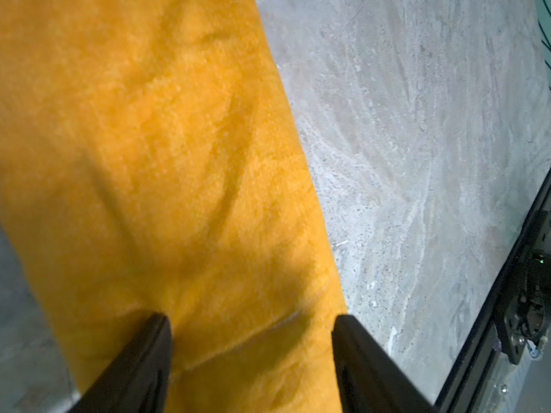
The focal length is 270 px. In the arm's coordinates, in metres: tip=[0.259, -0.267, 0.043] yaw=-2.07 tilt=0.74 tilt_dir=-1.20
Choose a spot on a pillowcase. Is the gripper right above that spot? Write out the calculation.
Pillowcase: pixel (127, 117)
Where the gripper would land: (234, 309)
Offset right in the image ≈ -0.040 m
Offset up in the image ≈ 0.067 m
Image right, in the arm's axes = (cos(yaw), sin(yaw)) = (cos(-2.07), sin(-2.07)) = (-0.479, -0.878)
Image up, in the arm's axes = (-sin(yaw), cos(yaw)) = (0.878, -0.479)
Move = offset right × image right + offset up × image up = -0.040 × (-0.479, -0.878) + 0.067 × (0.878, -0.479) = (0.078, 0.003) m
New position = tip + move = (0.259, -0.267) + (0.078, 0.003) = (0.337, -0.264) m
Length of the move = √(0.078² + 0.003²) = 0.078 m
Lined up (within 0.02 m)? 0.078 ≥ 0.02, so no
